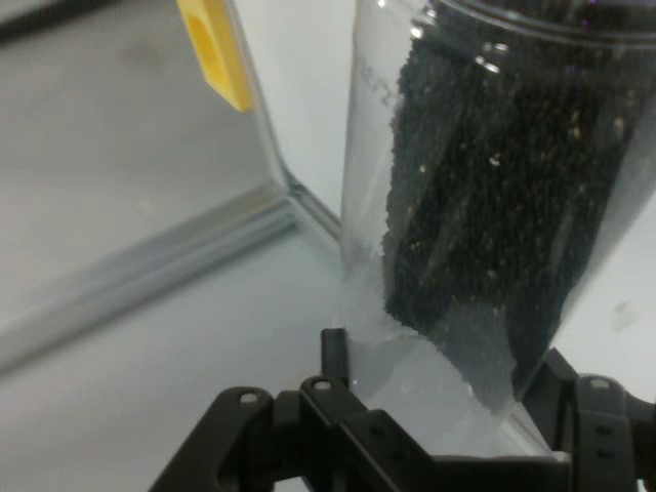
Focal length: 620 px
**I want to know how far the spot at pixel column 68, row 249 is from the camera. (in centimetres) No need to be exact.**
Around 100 centimetres.

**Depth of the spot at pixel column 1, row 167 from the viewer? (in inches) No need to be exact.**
45 inches.

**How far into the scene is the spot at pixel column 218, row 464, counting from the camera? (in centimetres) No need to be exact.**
Roughly 11 centimetres from the viewpoint.

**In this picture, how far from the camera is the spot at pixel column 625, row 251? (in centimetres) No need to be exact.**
31 centimetres.

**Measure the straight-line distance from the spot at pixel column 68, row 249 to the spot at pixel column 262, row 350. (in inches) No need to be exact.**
Roughly 16 inches.

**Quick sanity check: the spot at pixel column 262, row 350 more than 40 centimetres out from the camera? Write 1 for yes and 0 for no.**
1

